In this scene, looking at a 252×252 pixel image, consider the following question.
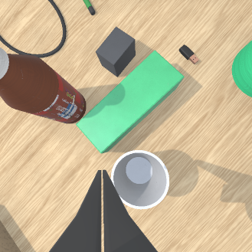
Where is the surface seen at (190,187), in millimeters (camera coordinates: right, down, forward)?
(91, 88, 289)

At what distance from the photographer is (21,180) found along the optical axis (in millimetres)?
305

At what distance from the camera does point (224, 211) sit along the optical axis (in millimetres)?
284

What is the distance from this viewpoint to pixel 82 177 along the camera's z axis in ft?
0.982

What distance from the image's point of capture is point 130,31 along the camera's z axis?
0.317 meters

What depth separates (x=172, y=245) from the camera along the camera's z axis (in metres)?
0.284

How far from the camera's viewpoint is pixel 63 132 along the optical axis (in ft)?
1.010

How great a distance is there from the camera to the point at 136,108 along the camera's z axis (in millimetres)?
245

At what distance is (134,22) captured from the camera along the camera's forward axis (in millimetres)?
318

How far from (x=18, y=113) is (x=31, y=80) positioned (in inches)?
7.49

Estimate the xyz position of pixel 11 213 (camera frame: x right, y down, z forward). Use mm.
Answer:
(-192, 146, 300)

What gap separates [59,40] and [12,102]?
0.669 feet

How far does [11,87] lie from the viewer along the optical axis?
150 mm

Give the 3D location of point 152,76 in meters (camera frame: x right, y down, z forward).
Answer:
(0.032, -0.065, 0.248)
